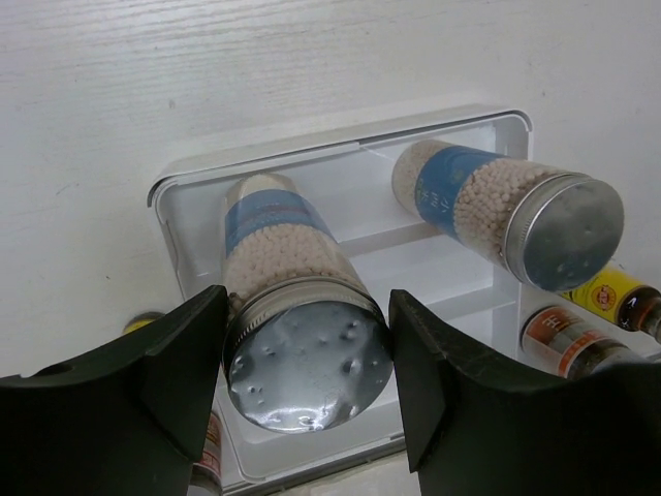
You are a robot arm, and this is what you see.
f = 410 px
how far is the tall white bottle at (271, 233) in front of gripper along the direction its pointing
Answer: 0.032 meters
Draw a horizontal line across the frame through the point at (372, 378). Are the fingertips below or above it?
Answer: Above
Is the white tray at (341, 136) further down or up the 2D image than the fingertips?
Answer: Up
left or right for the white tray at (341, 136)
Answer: Right
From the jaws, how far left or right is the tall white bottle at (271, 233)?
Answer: Left 0.016 meters
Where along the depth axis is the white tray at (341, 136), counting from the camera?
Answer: 0.277 meters
